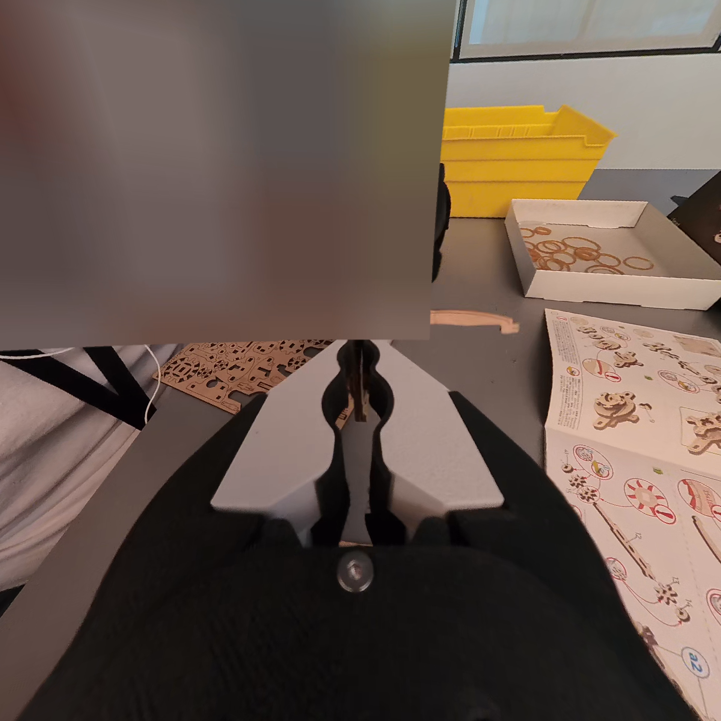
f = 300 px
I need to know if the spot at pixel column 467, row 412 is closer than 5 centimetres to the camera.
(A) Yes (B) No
(B)
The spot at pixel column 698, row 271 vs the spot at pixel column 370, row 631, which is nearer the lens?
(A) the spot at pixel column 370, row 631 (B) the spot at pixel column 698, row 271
(A)
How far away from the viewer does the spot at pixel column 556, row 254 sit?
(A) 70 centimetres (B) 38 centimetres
(B)
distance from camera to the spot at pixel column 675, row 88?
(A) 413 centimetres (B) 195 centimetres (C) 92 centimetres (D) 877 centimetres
(B)
